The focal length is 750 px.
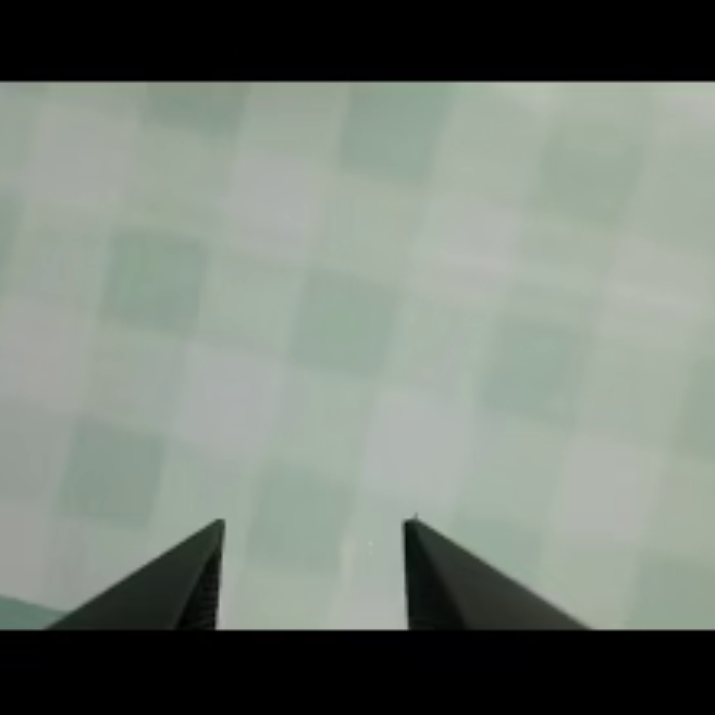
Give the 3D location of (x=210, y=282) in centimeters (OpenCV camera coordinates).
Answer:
(-5.9, -3.0, 30.1)

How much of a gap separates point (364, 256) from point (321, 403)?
62 mm

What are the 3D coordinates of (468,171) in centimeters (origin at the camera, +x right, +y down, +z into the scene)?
(4.4, -7.4, 30.4)

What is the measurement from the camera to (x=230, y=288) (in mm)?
301

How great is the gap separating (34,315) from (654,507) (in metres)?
0.26

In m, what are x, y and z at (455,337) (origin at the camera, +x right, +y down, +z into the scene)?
(0.039, -0.008, 0.305)

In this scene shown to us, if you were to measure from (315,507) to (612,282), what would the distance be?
15.0 centimetres

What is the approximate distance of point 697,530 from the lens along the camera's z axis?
0.31 metres

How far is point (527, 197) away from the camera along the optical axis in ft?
1.00

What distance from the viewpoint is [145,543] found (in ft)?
0.99

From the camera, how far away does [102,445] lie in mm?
300

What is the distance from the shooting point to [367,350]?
0.997ft

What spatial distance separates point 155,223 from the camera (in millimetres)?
300

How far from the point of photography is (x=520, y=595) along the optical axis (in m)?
0.15

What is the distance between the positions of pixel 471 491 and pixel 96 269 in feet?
0.58

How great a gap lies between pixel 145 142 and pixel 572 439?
20.9cm

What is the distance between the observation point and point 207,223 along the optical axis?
11.84 inches

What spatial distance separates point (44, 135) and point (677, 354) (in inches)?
10.53
